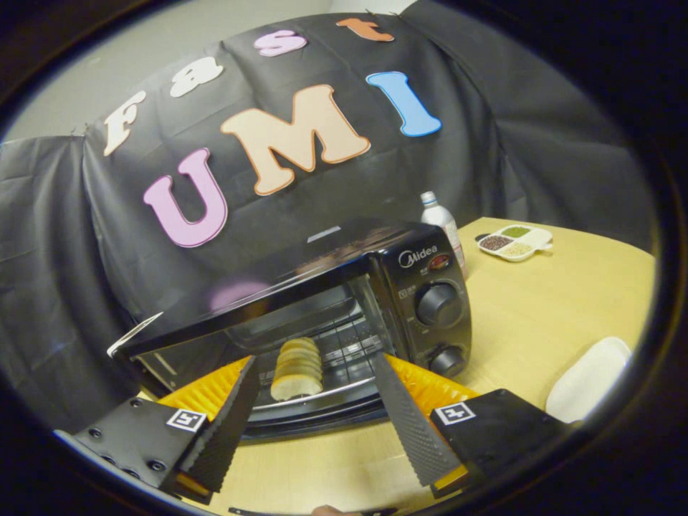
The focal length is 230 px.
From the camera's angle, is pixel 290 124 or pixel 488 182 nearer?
pixel 290 124

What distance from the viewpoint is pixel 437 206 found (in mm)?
410

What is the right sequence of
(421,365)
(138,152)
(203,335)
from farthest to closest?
(138,152) > (421,365) > (203,335)

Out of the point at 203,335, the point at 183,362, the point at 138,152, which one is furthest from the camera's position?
the point at 138,152

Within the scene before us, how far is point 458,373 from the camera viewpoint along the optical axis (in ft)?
0.599

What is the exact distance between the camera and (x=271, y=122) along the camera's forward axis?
1.778 ft

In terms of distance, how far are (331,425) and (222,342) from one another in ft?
0.734

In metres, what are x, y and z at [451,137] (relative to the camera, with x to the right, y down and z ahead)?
(0.368, -0.459, 0.621)

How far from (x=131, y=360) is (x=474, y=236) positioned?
0.805 metres

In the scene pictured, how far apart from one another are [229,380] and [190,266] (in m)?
0.670

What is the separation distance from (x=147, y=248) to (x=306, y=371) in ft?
2.465

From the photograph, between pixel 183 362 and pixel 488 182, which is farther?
pixel 488 182

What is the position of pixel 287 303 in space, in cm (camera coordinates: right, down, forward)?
(-3.8, 3.5, 15.0)

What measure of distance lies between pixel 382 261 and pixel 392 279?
1.6cm

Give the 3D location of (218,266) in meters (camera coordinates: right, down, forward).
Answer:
(-0.374, 0.026, 0.634)

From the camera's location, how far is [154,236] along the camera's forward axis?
579mm

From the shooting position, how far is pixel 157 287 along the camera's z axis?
2.029ft

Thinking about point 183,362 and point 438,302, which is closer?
point 438,302

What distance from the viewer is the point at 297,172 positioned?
595 millimetres

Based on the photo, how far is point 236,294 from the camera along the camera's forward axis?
18.2cm

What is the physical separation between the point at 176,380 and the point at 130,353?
6.9cm

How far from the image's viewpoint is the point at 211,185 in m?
0.569

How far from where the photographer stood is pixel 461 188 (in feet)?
2.231
